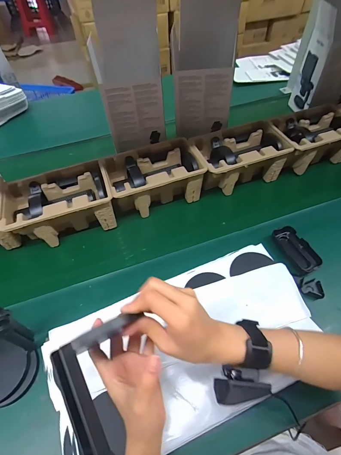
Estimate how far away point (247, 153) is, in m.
0.630
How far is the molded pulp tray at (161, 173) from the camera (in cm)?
65.0
